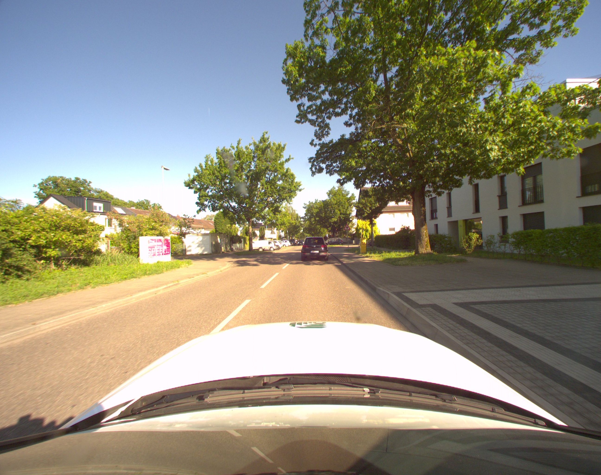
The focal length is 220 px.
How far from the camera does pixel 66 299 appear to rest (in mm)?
5711

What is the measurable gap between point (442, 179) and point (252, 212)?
61.4 feet

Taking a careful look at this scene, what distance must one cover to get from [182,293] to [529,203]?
1919 centimetres

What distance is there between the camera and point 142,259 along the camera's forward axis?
1292 centimetres

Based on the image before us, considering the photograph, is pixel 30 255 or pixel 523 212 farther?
pixel 523 212

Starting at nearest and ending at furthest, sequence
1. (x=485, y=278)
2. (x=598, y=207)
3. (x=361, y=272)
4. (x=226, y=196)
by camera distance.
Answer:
(x=485, y=278) → (x=361, y=272) → (x=598, y=207) → (x=226, y=196)

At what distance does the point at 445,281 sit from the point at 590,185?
463 inches

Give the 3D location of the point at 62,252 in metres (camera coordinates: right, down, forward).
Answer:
(-9.91, 0.67, 9.20)

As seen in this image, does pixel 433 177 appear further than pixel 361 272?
Yes

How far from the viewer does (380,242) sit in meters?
29.3

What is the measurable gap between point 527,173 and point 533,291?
14.0 meters

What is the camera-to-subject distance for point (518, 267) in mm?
7777

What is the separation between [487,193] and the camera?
665 inches

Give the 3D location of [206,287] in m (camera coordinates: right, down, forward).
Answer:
(-3.19, 1.64, 7.29)

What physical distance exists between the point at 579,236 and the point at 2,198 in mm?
18397

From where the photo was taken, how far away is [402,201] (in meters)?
14.5

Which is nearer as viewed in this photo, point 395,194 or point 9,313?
point 9,313

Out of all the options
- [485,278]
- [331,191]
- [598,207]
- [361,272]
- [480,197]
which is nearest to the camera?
[485,278]

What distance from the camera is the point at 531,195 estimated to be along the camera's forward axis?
1401cm

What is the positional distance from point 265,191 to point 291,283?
75.1ft

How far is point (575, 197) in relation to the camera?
37.8ft

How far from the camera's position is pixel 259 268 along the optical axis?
37.9ft

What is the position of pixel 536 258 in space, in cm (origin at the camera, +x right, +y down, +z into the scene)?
(988, 93, 960)
